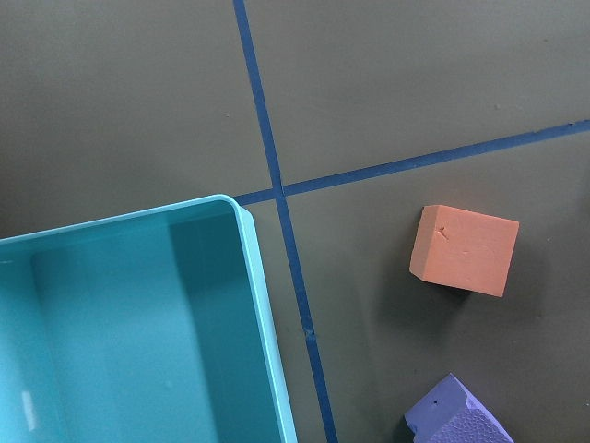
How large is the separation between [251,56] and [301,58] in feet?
0.153

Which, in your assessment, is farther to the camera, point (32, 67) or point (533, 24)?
point (32, 67)

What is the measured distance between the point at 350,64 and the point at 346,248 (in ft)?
0.551

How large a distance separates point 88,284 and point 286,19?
1.015 ft

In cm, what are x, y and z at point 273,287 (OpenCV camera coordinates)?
(-2.1, 5.9, 40.0)

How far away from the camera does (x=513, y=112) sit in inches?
15.05

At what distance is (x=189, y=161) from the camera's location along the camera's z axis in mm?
401

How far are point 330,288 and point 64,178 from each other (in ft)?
0.897

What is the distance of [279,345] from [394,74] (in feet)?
0.886

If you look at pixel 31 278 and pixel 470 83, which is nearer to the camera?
pixel 470 83

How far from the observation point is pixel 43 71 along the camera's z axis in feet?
1.335

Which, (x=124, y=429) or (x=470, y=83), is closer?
(x=470, y=83)

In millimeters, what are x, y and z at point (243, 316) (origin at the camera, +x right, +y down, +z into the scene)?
(-48, 86, 401)

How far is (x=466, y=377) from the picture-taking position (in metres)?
0.393

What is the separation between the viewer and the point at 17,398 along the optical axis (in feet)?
1.231

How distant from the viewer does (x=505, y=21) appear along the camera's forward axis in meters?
0.380

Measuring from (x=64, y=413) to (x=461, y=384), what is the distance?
373 mm

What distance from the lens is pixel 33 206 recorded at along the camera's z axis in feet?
1.350

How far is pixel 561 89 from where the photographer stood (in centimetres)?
37.9

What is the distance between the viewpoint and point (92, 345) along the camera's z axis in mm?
410

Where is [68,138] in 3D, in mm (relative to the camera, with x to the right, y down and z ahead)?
(-216, -81, 407)
